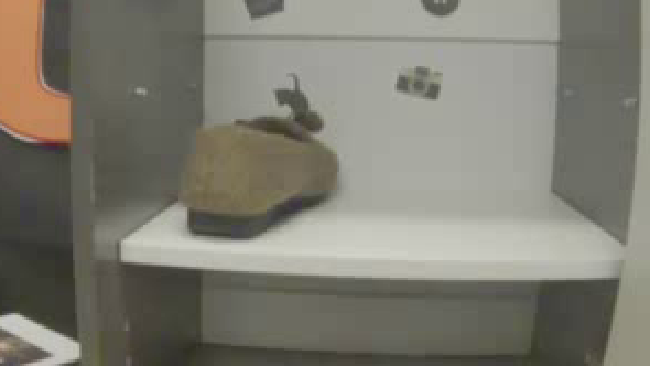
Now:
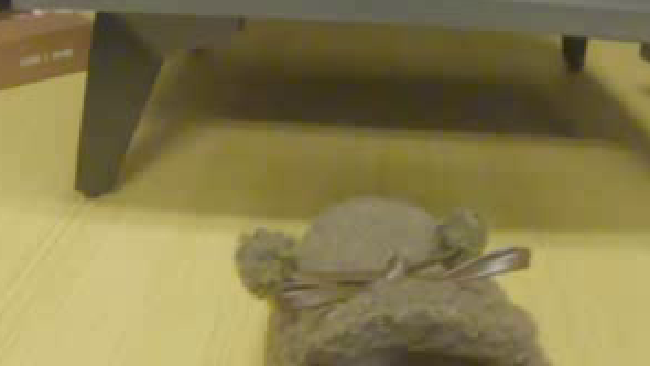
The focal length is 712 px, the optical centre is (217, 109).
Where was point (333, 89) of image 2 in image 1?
out of view
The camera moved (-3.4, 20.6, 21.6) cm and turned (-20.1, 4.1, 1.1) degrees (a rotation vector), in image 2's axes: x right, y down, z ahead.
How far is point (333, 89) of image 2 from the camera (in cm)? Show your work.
Same point in image 1: out of view, so can't triangulate
Estimated depth ≈ 49.5 cm
